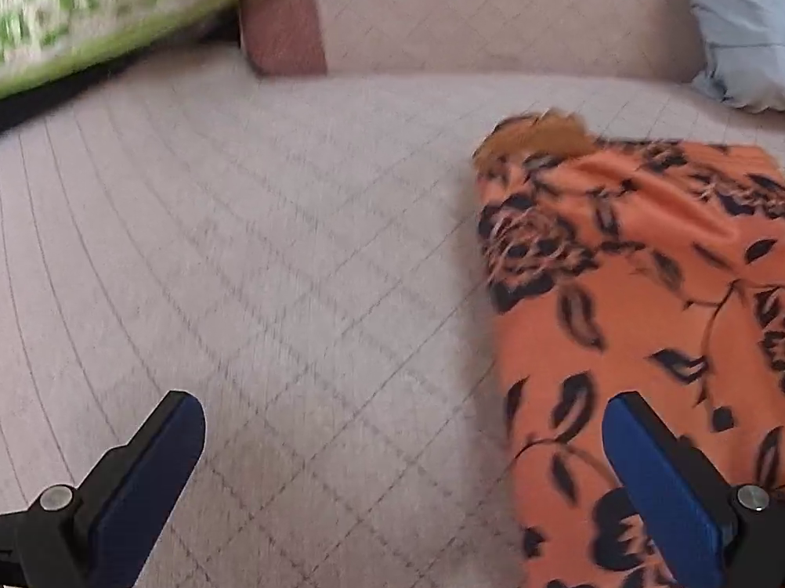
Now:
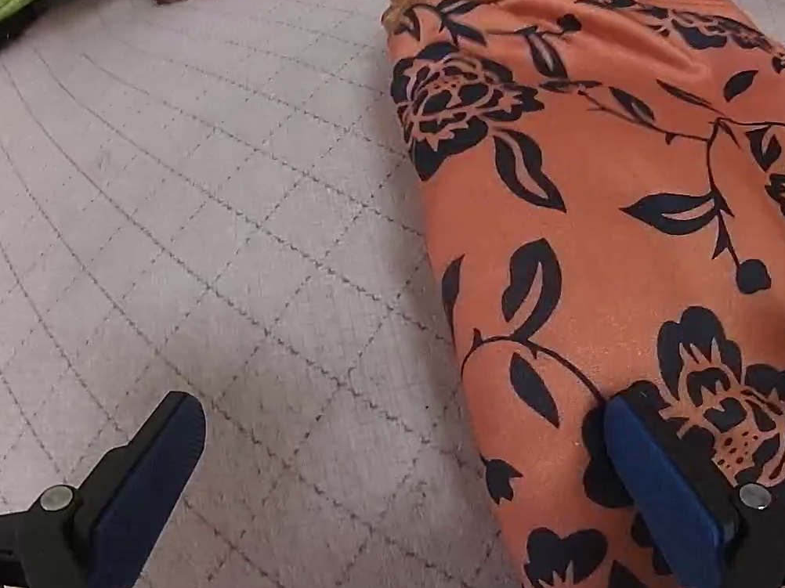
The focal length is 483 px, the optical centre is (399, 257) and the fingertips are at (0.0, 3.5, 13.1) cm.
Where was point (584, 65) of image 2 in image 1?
[635, 227]
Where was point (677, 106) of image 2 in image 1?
[703, 268]
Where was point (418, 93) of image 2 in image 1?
[502, 238]
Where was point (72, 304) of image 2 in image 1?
[176, 356]
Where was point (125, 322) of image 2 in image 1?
[229, 383]
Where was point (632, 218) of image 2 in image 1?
[650, 365]
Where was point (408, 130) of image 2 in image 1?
[490, 268]
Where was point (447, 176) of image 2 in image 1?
[520, 314]
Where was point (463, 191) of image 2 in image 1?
[531, 328]
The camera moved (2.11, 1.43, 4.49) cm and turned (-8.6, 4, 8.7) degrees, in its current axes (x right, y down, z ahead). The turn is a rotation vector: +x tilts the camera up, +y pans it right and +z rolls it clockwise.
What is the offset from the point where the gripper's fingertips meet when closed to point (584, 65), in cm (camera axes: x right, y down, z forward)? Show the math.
In image 1: (635, 227)
Lens distortion: too large to triangulate
Estimated depth ≈ 17.8 cm
Right of the camera ≈ 7.7 cm
Down from the camera ≈ -7.9 cm
From the fingertips = (right, down, depth) - fingertips = (7.7, -7.9, 17.8) - (0.0, 3.5, 13.1) = (7.7, -11.4, 4.7) cm
Would closing now pinch that exact spot? no
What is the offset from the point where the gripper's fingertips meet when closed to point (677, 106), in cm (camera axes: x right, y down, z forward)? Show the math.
In image 1: (703, 268)
Lens distortion: too large to triangulate
Estimated depth ≈ 15.8 cm
Right of the camera ≈ 10.8 cm
Down from the camera ≈ -5.9 cm
From the fingertips = (right, down, depth) - fingertips = (10.8, -5.9, 15.8) - (0.0, 3.5, 13.1) = (10.8, -9.4, 2.7) cm
Would closing now pinch that exact spot? no
